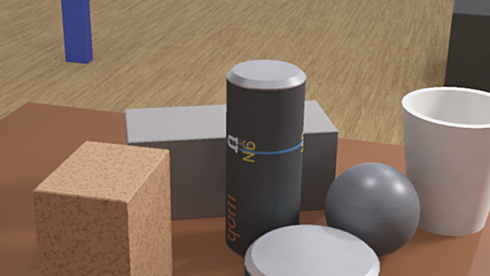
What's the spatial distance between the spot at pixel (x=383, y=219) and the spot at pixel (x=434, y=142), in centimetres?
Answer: 7.5 cm.
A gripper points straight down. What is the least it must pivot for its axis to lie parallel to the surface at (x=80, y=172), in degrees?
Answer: 90 degrees.
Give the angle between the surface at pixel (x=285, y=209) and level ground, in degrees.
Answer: 90 degrees.
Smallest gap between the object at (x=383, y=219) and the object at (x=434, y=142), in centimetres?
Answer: 1.8 cm.
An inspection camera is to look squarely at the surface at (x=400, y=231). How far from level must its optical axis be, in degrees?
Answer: 2 degrees.
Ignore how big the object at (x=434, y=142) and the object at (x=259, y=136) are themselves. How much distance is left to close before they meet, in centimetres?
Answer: 8.4 cm.
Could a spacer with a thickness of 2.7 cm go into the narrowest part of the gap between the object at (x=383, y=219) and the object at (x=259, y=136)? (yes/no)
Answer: No.
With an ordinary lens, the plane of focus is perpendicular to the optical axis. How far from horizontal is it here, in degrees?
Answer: 67 degrees.
